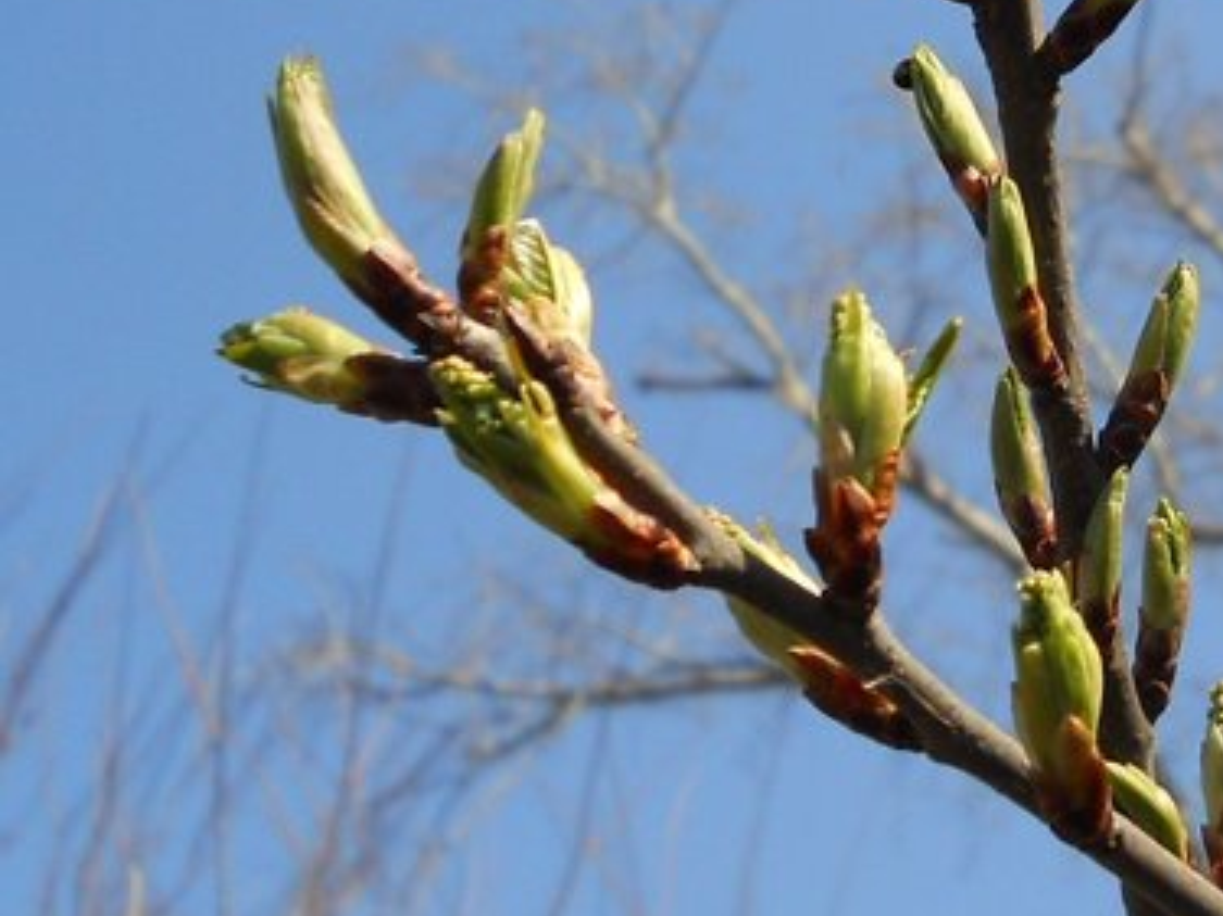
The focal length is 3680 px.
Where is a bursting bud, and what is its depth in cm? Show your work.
Pixel: (856, 454)
Opposite edges: (849, 611), (862, 295)
Span in pixels = √((862 − 849)² + (611 − 295)²) = 316 px
Real span ≈ 2.0 cm
Depth = focal length × real span ÷ span in pixels = 3680 × 2.0 ÷ 316 = 23.3 cm
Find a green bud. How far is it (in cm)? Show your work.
Pixel: (549, 474)
Opposite edges: (432, 366), (679, 585)
Span in pixels = √((679 − 432)² + (585 − 366)²) = 330 px
Real span ≈ 1.9 cm
Depth = focal length × real span ÷ span in pixels = 3680 × 1.9 ÷ 330 = 21.2 cm
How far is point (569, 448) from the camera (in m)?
0.22
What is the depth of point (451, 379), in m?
0.22
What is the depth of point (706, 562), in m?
0.22
